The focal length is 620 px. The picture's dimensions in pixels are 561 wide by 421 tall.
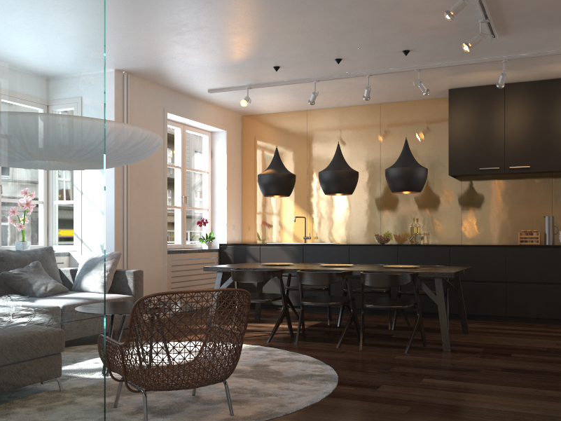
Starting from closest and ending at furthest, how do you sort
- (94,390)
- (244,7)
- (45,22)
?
1. (94,390)
2. (45,22)
3. (244,7)

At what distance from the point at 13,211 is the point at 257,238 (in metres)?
6.67

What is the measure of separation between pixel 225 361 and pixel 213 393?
681 millimetres

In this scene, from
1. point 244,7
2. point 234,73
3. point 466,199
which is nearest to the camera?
point 244,7

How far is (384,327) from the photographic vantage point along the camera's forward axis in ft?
21.8

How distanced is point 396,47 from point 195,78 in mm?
2399

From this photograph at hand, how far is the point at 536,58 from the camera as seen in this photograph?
6.31 meters

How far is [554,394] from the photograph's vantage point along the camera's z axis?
380 centimetres

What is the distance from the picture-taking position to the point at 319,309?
799 centimetres

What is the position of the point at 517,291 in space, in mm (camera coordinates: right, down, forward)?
(2687, 920, 6937)

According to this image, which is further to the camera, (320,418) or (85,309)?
(320,418)

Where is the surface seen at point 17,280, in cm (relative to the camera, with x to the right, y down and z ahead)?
(-107, 29, 252)

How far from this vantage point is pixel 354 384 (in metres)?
4.08

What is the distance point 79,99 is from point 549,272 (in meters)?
5.89

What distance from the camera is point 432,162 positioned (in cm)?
810

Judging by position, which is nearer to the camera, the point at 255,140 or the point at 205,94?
the point at 205,94

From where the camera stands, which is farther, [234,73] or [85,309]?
[234,73]

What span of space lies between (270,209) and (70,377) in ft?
22.2

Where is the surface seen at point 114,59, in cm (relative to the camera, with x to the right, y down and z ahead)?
(-169, -154, 640)

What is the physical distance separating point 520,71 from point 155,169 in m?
4.27

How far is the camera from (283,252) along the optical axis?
323 inches

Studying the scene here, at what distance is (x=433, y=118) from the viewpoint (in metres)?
8.13

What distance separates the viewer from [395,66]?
6.61 m
